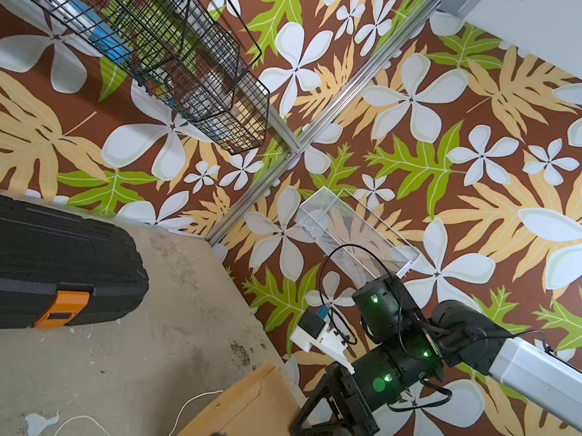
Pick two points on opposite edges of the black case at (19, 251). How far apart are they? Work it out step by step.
Real size ≈ 13.6 cm
Endpoints: (12, 327), (24, 202)
Apparent size = sqrt((24 - 12)^2 + (327 - 202)^2) = 126 px
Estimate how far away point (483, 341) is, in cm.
36.4
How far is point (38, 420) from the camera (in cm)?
28.9
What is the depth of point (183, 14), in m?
0.439
